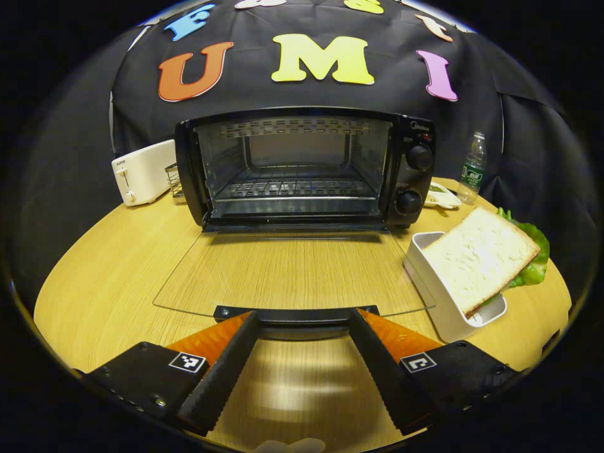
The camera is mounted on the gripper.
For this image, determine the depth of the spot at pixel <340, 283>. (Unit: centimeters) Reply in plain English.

The camera is separated from the spot at pixel <340, 283> by 20.7 centimeters.

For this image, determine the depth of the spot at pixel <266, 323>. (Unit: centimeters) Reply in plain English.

The camera is separated from the spot at pixel <266, 323> by 14.1 centimeters.

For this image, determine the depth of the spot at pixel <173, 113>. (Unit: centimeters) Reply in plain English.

The camera is separated from the spot at pixel <173, 113> by 46.3 centimeters.

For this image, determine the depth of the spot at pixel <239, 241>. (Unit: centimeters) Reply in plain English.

The camera is separated from the spot at pixel <239, 241> by 27.4 centimeters.

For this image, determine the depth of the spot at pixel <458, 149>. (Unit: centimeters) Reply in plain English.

The camera is separated from the spot at pixel <458, 149> by 54.7 centimeters.

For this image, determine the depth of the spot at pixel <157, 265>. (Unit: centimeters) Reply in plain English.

The camera is separated from the spot at pixel <157, 265> by 22.3 centimeters.

